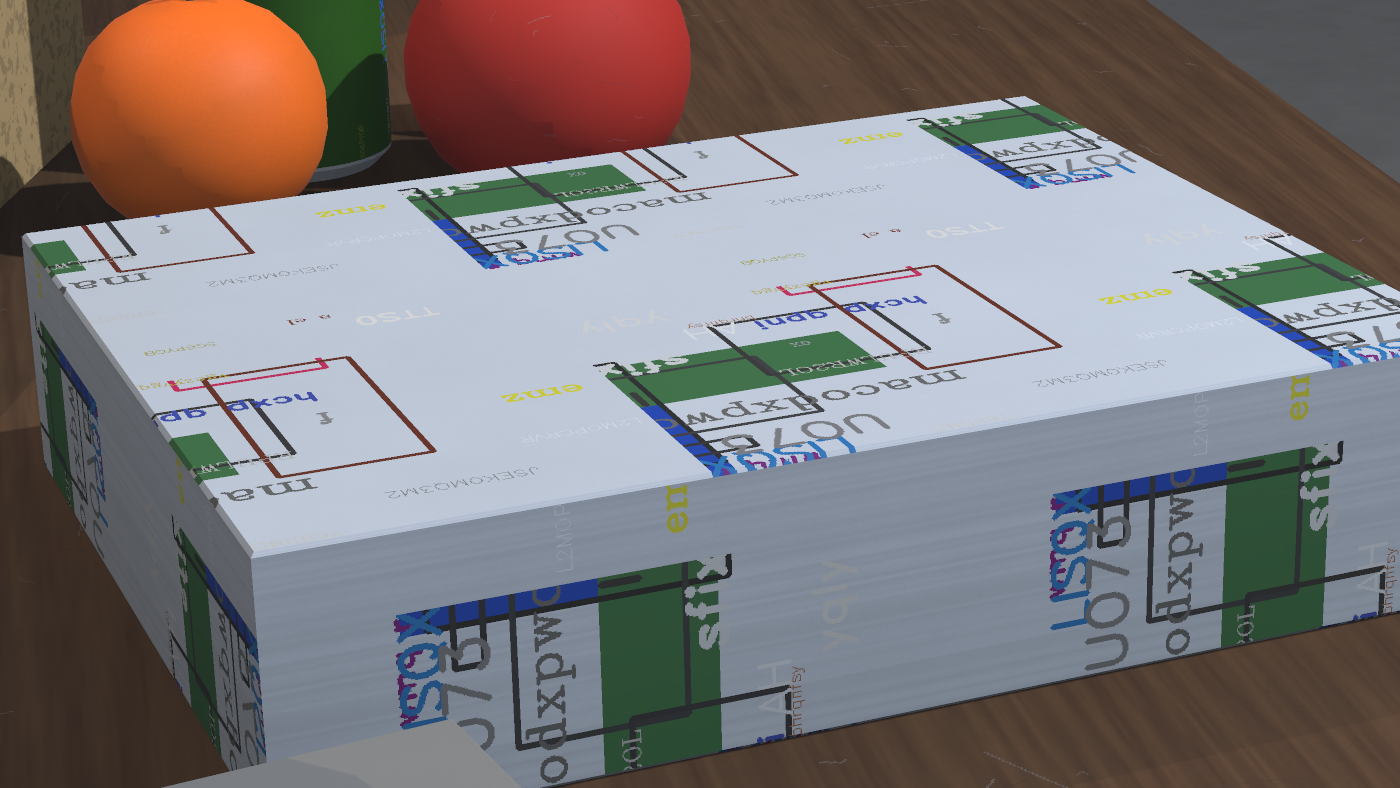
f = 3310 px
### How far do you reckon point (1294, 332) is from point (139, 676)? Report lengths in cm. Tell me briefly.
Roughly 22.6 cm.

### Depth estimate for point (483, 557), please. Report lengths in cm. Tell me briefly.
Approximately 55.2 cm.

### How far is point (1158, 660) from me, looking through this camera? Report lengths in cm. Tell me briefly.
The depth is 61.3 cm.

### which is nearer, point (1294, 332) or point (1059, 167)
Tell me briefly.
Pretty sure it's point (1294, 332).

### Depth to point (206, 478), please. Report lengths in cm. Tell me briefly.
Maybe 56.7 cm.

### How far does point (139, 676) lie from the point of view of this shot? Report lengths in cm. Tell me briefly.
It's about 61.9 cm away.

